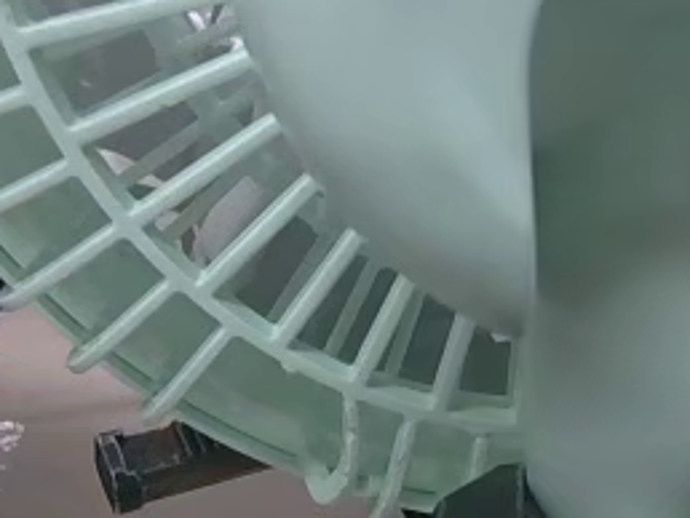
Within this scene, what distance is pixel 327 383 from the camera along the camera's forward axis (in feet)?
0.34

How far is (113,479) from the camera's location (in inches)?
7.61

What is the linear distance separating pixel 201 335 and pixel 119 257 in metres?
0.01

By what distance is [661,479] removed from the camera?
0.08 metres

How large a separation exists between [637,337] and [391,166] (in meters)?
0.03

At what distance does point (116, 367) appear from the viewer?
0.349 ft

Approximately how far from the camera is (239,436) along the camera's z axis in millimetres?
109

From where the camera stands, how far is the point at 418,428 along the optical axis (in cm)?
10.6

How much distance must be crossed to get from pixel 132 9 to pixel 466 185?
52 mm

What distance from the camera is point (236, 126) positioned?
0.360 feet

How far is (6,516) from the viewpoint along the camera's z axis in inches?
11.10

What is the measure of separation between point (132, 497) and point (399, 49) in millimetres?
152

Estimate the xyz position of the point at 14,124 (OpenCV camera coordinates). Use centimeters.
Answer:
(-2.8, -1.1, 9.9)

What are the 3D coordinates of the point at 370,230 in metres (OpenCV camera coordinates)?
(0.002, -0.002, 0.065)

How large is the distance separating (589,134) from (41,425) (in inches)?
10.75

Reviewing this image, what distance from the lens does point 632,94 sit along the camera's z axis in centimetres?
6.8

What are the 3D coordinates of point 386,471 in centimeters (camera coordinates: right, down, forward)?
(0.4, 2.2, 10.8)
